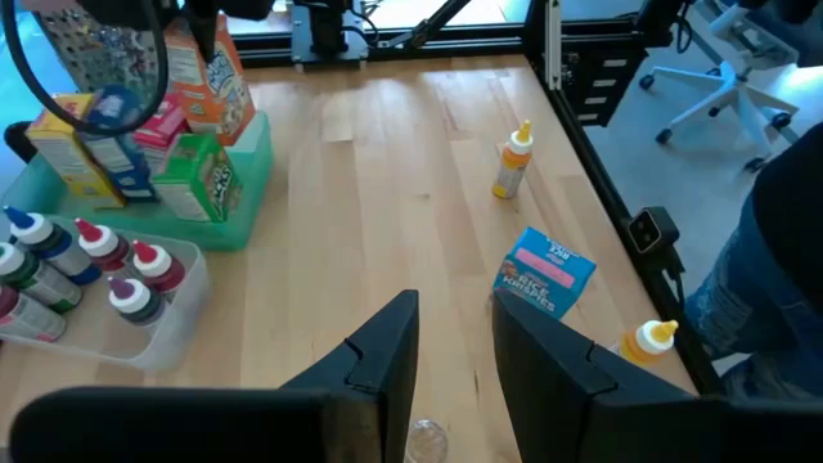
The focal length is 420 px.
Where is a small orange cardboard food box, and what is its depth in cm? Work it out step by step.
Location: (210, 85)
Opposite edges: (194, 36), (229, 144)
Size in the image = √((229 - 194)² + (144 - 36)²) = 114 px
Actual size ≈ 11.5 cm
Depth = focal length × actual size / size in the image = 420 × 11.5 / 114 = 42.4 cm
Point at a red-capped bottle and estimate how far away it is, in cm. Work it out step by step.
Location: (161, 269)
Opposite edges: (135, 252), (179, 283)
Size in the image = √((179 - 135)² + (283 - 252)²) = 54 px
Actual size ≈ 5.0 cm
Depth = focal length × actual size / size in the image = 420 × 5.0 / 54 = 38.9 cm
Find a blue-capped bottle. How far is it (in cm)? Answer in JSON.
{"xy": [49, 242], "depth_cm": 40.9}
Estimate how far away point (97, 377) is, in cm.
41.3
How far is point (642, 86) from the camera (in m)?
2.088
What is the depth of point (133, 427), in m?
0.036
